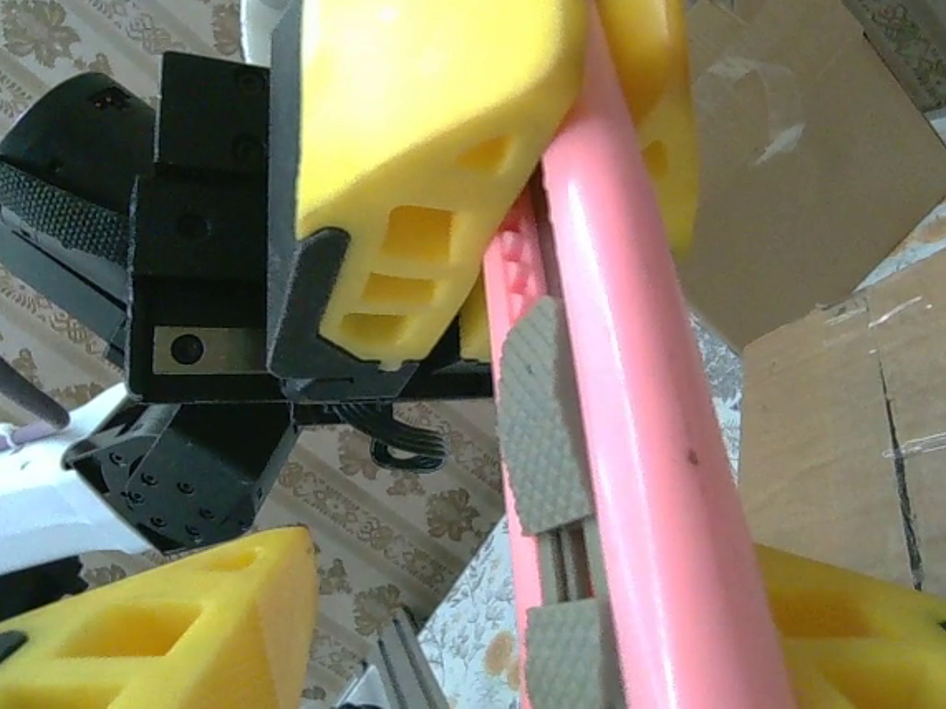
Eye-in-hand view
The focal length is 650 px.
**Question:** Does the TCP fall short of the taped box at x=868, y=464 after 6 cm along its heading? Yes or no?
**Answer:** yes

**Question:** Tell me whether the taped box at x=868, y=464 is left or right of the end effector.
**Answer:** right

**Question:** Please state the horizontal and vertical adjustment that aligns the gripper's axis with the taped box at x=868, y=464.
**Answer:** right: 14.6 cm and down: 7.9 cm

